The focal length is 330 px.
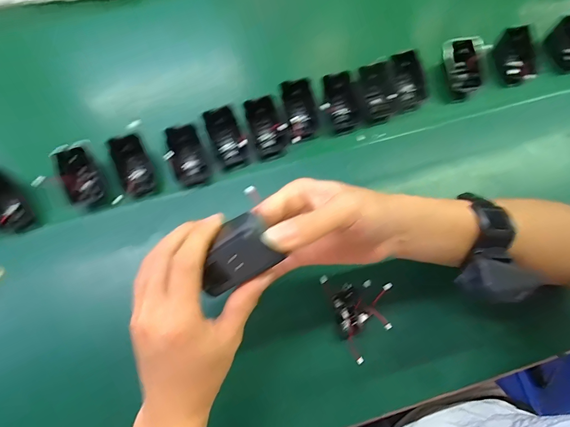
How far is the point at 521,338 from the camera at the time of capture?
1.107 feet

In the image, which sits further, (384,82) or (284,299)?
(384,82)

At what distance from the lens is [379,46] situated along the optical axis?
109.5 centimetres

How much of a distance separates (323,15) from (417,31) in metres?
0.314

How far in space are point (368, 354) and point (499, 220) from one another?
202 millimetres

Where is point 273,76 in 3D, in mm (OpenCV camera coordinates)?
(-46, -569, 1381)

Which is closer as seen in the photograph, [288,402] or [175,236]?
[175,236]

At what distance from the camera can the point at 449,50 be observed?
439mm

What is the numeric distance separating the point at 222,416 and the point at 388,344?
0.643ft

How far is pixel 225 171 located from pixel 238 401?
10.78 inches

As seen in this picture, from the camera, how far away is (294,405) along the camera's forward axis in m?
0.363

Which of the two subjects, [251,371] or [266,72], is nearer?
[251,371]

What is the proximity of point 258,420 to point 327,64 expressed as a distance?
118.9 cm

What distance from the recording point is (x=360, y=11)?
3.423 feet

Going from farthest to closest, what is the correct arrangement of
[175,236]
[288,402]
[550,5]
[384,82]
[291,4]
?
[291,4] > [550,5] > [384,82] > [288,402] > [175,236]

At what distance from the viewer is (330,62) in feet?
3.996

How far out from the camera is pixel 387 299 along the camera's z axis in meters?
0.370

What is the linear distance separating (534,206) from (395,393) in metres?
0.239

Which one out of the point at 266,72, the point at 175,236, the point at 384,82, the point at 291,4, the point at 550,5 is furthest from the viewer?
the point at 266,72

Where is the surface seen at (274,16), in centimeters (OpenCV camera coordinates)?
(-3.6, -69.7, 118.1)

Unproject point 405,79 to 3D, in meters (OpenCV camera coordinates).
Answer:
(0.165, -0.184, 0.453)

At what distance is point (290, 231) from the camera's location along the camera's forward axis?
0.216 metres

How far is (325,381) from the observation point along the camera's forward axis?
37.2 cm
